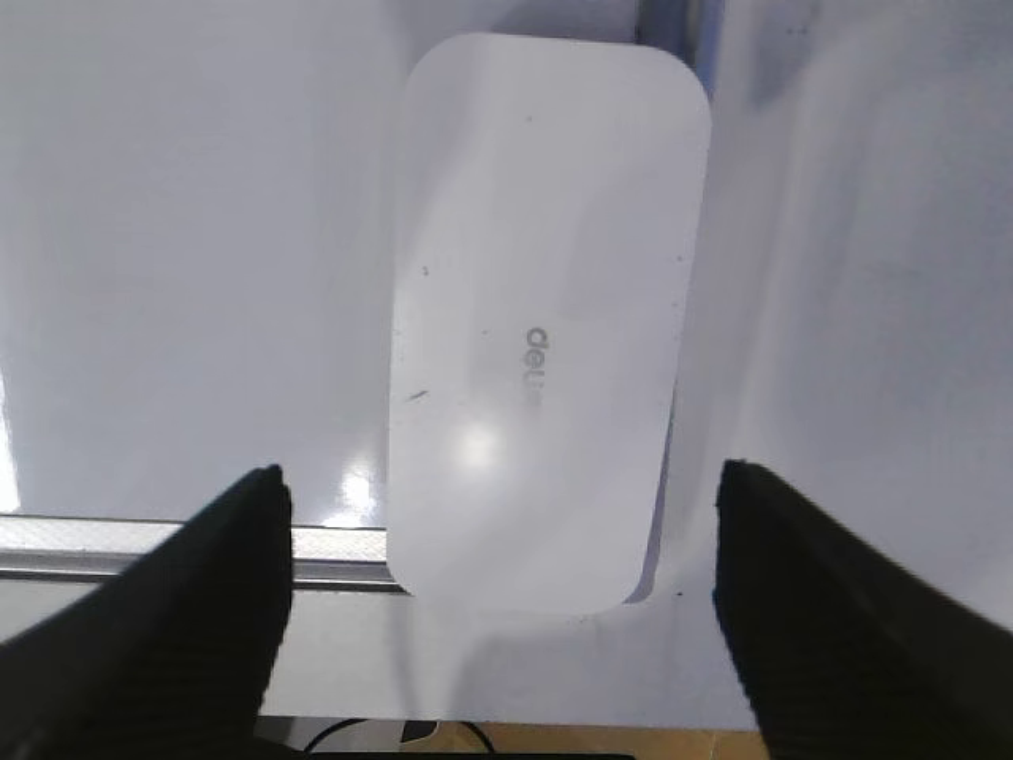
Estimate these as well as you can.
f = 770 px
the eraser at (546, 317) observed depth: 6.4 in.
the eraser at (546, 317) maximum length: 5.2 in.
gripper opening for the eraser at (546, 317): 2.4 in.
